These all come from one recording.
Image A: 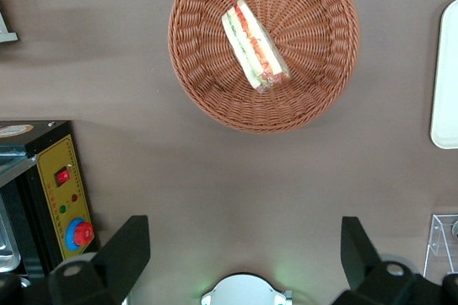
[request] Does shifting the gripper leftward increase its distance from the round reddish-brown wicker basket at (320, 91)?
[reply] yep
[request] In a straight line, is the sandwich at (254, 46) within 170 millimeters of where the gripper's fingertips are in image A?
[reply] nope
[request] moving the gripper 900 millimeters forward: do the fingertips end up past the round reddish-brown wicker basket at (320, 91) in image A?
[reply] yep
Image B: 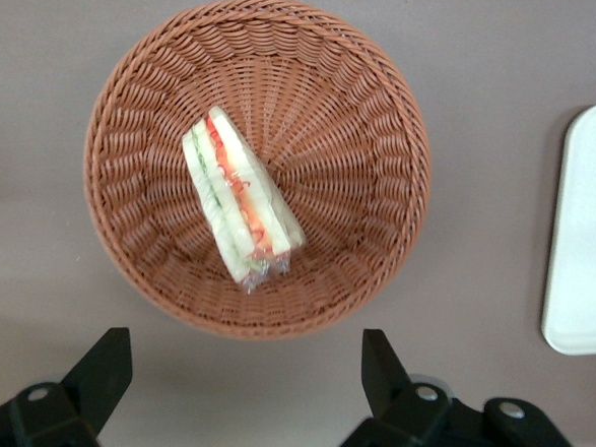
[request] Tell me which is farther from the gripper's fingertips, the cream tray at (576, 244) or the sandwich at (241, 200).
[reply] the cream tray
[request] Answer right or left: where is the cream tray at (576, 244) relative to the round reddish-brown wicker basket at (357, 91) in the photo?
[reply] right
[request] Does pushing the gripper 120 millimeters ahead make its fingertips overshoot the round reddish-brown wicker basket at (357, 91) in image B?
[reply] nope
